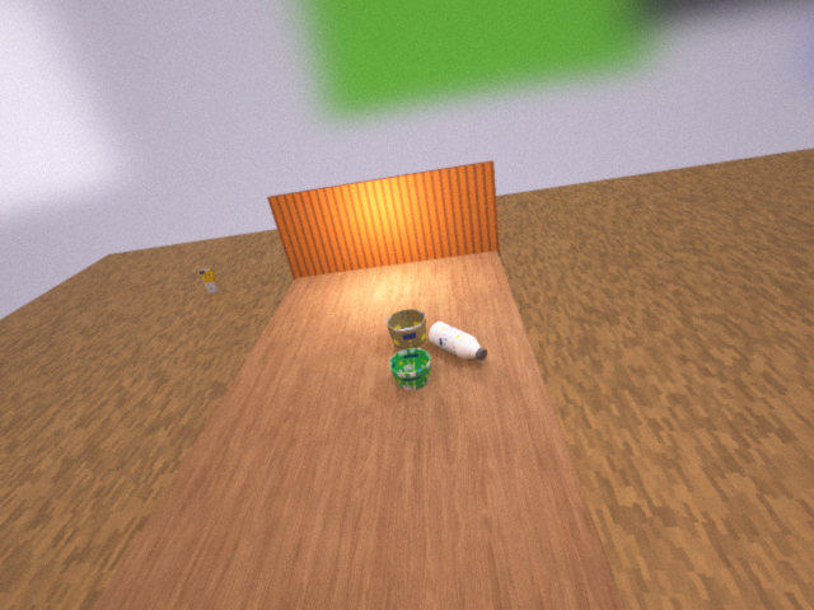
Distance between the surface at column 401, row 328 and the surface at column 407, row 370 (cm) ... 18.6
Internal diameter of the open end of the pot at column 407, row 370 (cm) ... 9.6
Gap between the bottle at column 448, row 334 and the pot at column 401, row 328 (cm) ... 2.2
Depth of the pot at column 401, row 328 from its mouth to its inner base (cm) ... 6.4
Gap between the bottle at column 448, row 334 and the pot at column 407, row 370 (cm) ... 7.2
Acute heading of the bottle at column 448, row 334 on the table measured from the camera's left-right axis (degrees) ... 51
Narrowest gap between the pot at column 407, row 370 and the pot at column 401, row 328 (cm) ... 7.5
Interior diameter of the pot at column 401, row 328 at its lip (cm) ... 10.3
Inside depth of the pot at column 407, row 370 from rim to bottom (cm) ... 5.6
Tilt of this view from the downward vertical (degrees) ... 62
